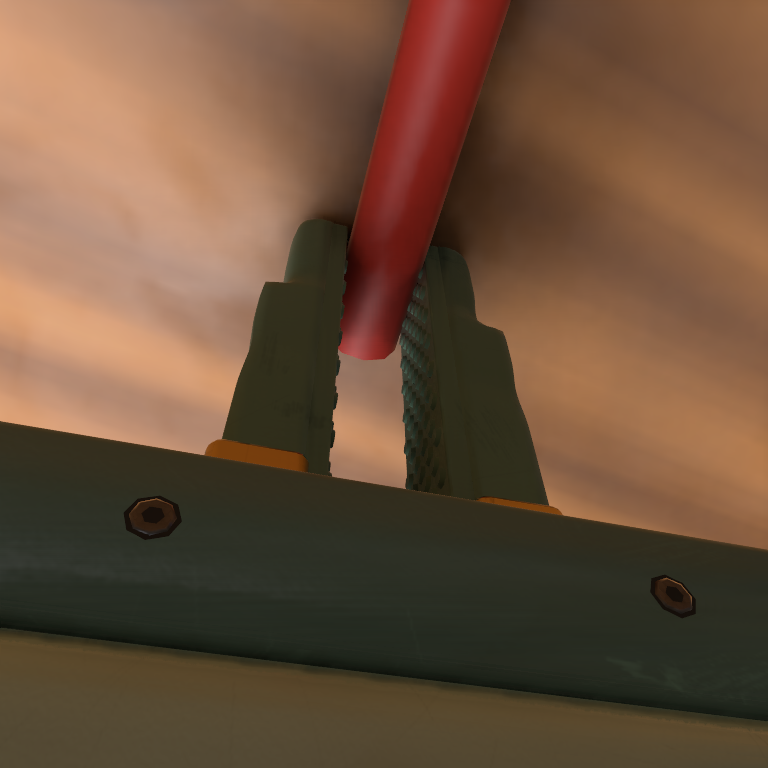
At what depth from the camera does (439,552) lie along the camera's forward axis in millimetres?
64

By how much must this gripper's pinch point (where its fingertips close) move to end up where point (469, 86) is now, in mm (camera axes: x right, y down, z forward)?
(16, -25, -38)

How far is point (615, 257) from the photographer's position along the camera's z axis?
14.8 cm

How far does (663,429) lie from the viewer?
0.180 meters

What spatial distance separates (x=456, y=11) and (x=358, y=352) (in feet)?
0.221

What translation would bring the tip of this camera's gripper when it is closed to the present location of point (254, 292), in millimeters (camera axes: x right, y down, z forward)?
(-28, 4, 3)

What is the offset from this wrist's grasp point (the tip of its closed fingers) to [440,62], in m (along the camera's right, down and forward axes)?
(0.011, -0.027, -0.042)

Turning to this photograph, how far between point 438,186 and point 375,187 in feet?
0.038

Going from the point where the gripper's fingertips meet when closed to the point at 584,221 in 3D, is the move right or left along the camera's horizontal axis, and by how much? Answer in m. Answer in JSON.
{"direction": "right", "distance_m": 0.045}

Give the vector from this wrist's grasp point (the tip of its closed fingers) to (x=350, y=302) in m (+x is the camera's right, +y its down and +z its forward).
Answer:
(-0.005, 0.008, -0.011)

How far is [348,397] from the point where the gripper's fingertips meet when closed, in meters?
0.037

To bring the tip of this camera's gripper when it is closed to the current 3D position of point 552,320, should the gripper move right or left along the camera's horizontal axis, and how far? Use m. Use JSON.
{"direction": "right", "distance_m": 0.042}

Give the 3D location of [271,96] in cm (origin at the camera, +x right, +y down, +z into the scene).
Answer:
(-2.1, -5.4, 12.7)

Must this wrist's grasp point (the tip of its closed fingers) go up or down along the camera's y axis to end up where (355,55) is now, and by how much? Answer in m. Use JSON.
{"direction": "up", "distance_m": 0.035}

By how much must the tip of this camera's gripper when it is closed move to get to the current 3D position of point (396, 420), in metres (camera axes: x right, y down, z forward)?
(0.005, 0.035, 0.028)

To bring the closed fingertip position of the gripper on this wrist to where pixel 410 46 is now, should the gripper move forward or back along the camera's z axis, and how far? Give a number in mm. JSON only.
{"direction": "back", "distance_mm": 40}

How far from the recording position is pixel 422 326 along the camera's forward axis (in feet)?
0.422

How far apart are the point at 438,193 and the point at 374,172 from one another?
0.041 ft

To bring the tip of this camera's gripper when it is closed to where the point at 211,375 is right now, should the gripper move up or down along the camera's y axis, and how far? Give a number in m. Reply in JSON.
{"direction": "down", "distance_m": 0.023}

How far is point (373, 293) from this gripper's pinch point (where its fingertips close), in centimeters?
1.6
